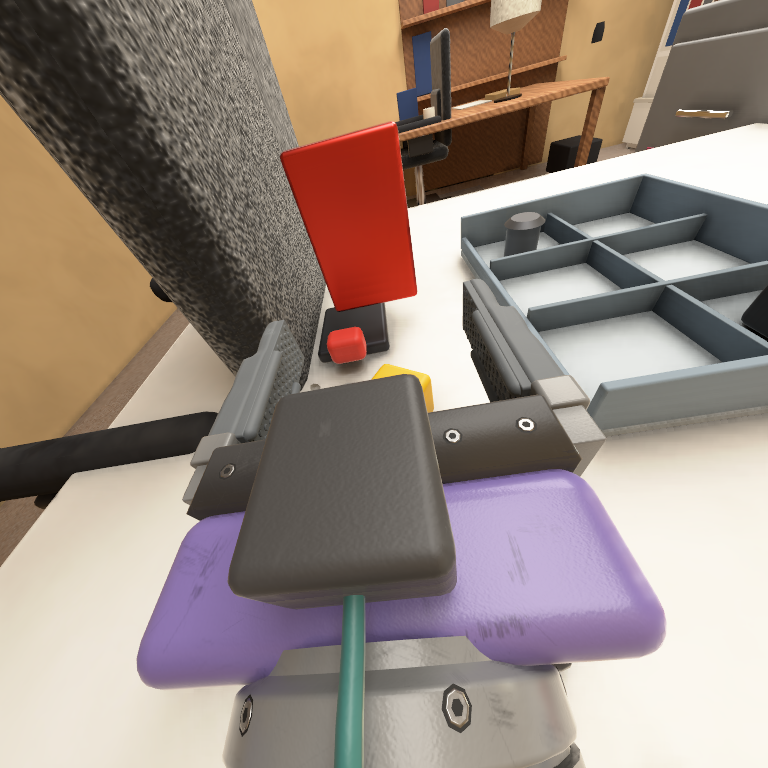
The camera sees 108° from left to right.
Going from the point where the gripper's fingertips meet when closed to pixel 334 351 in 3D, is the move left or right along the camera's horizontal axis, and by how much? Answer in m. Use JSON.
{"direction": "left", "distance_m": 0.049}

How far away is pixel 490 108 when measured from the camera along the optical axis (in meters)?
2.132

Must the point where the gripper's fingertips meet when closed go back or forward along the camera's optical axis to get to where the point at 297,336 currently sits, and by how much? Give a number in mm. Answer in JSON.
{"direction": "forward", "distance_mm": 175}

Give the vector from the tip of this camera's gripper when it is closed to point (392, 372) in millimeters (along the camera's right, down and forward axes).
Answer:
(12, 24, 88)

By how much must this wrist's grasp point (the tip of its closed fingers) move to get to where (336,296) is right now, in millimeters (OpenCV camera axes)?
(-53, -71, 178)

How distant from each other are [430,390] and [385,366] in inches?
1.79

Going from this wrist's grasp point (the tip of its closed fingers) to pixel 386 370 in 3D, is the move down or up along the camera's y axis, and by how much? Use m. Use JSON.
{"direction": "down", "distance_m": 0.022}

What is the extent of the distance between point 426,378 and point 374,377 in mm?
46

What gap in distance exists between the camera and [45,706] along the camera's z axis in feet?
0.565

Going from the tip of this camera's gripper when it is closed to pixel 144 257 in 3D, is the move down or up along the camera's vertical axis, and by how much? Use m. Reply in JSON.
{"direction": "up", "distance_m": 0.057}

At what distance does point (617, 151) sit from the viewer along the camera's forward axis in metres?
3.123

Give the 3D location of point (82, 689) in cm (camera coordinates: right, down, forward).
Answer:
(-19.0, 19.2, 17.4)

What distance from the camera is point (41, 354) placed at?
1.539 meters

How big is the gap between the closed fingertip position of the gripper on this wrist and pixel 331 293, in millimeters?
199

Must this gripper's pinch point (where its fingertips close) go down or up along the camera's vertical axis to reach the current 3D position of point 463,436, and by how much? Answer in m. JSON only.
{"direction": "down", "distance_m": 0.047}

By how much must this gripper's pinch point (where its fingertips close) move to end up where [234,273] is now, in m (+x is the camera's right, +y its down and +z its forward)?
(-0.119, -0.057, 0.074)

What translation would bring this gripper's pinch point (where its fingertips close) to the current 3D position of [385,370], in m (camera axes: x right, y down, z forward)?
(0.006, 0.022, 0.091)

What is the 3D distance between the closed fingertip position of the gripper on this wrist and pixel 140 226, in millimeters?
173

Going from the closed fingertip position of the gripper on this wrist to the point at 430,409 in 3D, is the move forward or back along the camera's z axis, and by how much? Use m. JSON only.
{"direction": "forward", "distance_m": 0.098}
